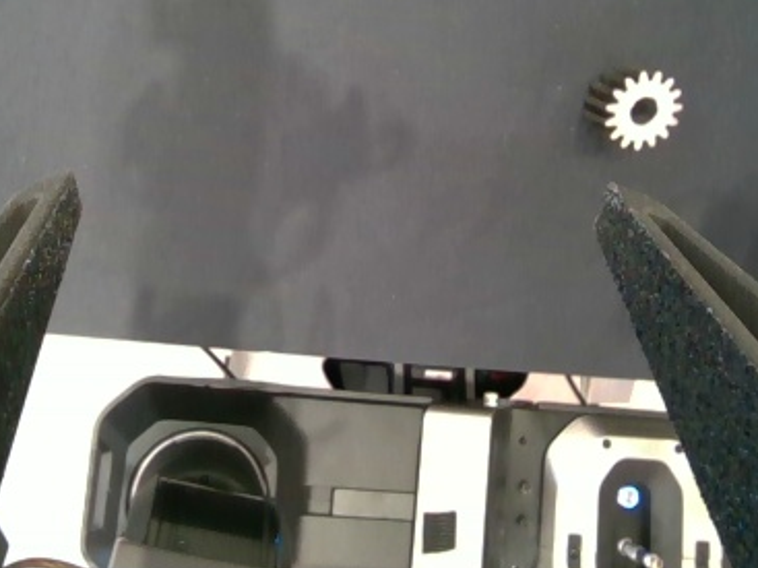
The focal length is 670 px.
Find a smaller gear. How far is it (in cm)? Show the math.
Location: (635, 106)
Opposite edges: (633, 73), (633, 147)
Apparent size = 147 − 73 = 74 px
Real size ≈ 3.9 cm
Depth = focal length × real size ÷ apparent size = 670 × 3.9 ÷ 74 = 35.3 cm
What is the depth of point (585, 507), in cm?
51.6
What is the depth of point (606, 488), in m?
0.515
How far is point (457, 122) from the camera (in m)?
0.375
